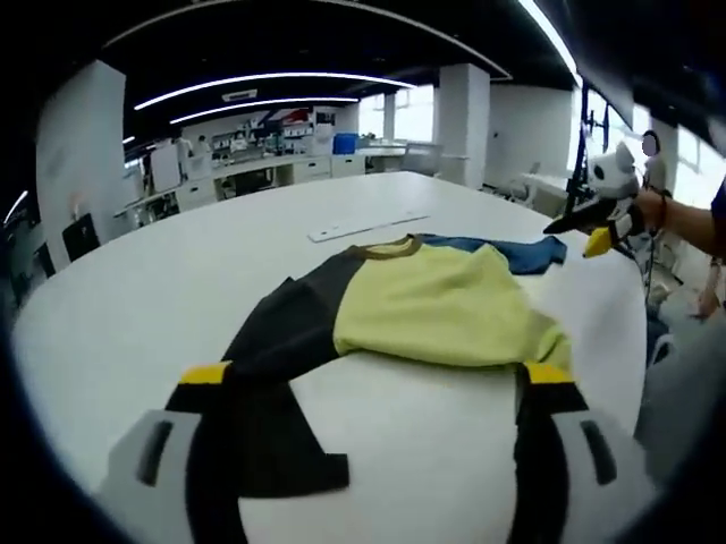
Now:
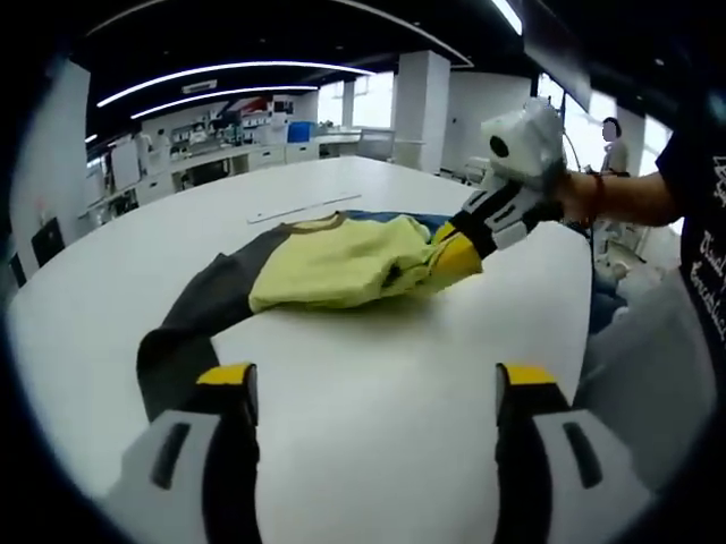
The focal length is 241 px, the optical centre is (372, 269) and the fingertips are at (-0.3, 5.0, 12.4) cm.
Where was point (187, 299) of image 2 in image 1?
[255, 330]
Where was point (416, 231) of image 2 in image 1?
[502, 262]
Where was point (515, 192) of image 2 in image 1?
[608, 214]
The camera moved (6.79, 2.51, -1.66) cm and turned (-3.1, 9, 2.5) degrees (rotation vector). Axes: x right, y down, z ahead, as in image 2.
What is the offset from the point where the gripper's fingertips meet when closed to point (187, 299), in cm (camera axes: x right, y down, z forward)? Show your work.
In image 1: (255, 330)
Lens distortion: large, but it mostly cancels out here
Without the rotation = (255, 330) rotated by (3.1, -9, -2.5) degrees = (209, 328)
Parallax in y = 328 − 299 = 29 px
Pixels from centre = 328 − 269 = 59 px
Depth = (focal length × move down − pixels from centre × move ahead) ÷ parallax = (241 × 2.51 − 59 × (-1.66)) ÷ 29 = (604.91 − (-97.94)) ÷ 29 = 702.85 ÷ 29 = 24.2 cm
Right of the camera ≈ -23.9 cm
Down from the camera ≈ 3.9 cm
From the fingertips = (right, down, depth) − fingertips = (-23.9, 3.9, 24.2) − (-0.3, 5.0, 12.4) = (-23.6, -1.1, 11.8) cm
Would closing now pinch that exact spot? no
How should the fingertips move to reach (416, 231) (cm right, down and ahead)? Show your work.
In image 1: (502, 262)
Lens distortion: too large to triangulate
Depth ≈ 34.9 cm
Right of the camera ≈ 6.5 cm
Down from the camera ≈ -5.6 cm
From the fingertips = (right, down, depth) − fingertips = (6.5, -5.6, 34.9) − (-0.3, 5.0, 12.4) = (6.8, -10.6, 22.5) cm
Would closing now pinch that exact spot? no
